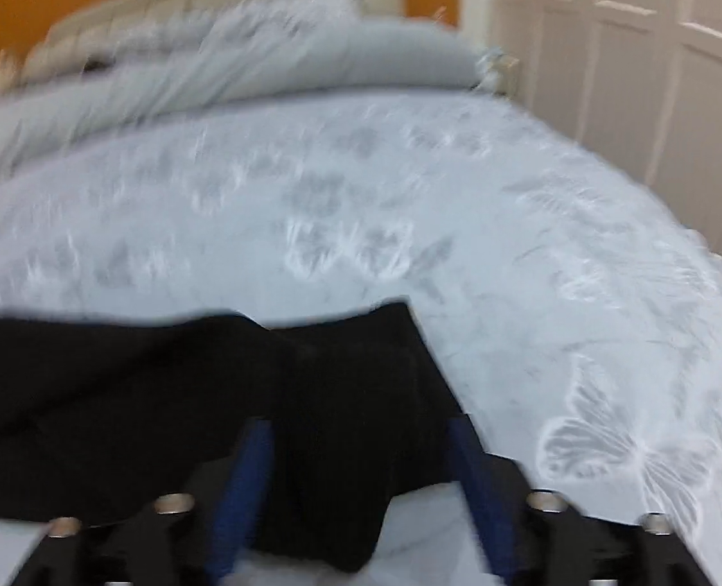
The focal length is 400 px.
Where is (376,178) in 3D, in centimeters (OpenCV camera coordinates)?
(1.7, -12.7, 42.9)

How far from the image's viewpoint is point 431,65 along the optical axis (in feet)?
2.455

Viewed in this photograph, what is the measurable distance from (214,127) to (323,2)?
96.1 centimetres

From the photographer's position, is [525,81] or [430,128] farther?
[525,81]

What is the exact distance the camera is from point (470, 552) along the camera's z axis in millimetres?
148

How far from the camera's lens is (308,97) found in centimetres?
75.1

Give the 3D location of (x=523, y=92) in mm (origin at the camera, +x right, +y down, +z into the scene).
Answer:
(764, -969, 1618)

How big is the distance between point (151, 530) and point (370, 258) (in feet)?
0.874

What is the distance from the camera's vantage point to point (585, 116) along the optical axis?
4.043 ft

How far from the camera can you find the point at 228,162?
488 mm

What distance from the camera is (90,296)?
0.288 m

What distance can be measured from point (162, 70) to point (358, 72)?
447mm

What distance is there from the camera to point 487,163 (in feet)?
1.541

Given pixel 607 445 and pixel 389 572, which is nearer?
pixel 389 572

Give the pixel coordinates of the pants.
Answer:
(100, 409)

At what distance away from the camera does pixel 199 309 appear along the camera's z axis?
0.272 m

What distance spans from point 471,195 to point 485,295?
0.162 meters
